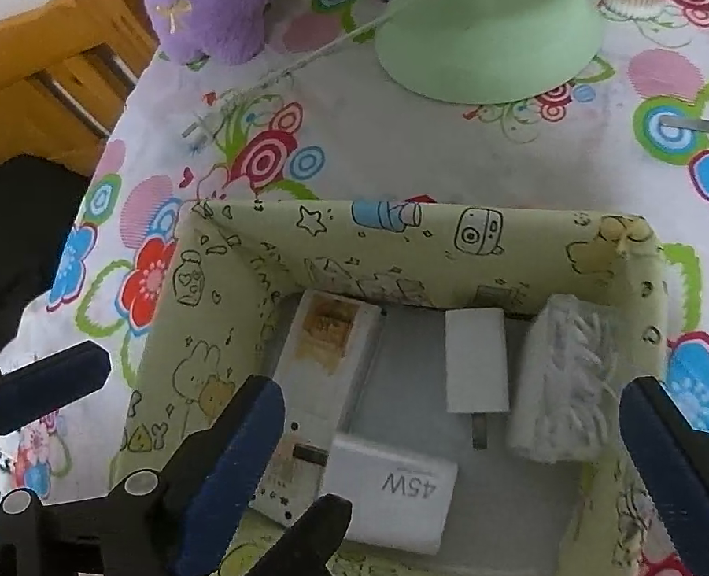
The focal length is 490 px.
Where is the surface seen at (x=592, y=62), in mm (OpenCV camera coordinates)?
(162, -159, 283)

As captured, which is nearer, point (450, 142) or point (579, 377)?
point (579, 377)

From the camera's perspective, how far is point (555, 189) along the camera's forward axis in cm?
26.1

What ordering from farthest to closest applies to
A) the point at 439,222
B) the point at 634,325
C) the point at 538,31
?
the point at 538,31 > the point at 439,222 > the point at 634,325

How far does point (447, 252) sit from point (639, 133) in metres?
0.179

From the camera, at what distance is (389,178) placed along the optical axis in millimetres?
301

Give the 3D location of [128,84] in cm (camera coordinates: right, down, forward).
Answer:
(-33.9, -27.9, 60.2)

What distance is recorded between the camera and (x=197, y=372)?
8.45 inches

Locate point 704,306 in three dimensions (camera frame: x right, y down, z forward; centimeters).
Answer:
(18.4, 1.3, 20.9)

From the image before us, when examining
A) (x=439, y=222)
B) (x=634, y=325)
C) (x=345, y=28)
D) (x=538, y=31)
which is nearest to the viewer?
(x=634, y=325)

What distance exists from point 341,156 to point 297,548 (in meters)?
0.266

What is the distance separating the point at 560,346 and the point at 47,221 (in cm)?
87.4

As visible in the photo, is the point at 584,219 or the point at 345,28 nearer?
the point at 584,219

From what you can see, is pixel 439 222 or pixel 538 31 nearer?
pixel 439 222

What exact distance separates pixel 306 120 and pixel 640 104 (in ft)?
0.778

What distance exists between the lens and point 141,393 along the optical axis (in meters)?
0.189

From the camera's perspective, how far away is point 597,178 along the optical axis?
0.833 ft

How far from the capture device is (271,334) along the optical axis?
268mm

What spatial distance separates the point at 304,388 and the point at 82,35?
1.697 ft

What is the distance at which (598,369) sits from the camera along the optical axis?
0.148 m

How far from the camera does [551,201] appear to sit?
0.259m

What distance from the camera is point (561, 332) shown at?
152mm

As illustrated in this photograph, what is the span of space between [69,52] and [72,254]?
1.029 ft
